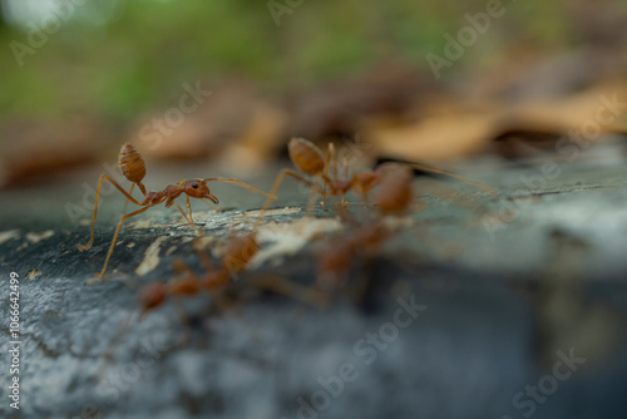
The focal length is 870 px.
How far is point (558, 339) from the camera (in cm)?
3.0
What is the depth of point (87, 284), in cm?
3.6
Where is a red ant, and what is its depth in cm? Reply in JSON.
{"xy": [337, 186], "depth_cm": 4.6}
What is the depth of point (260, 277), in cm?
3.3
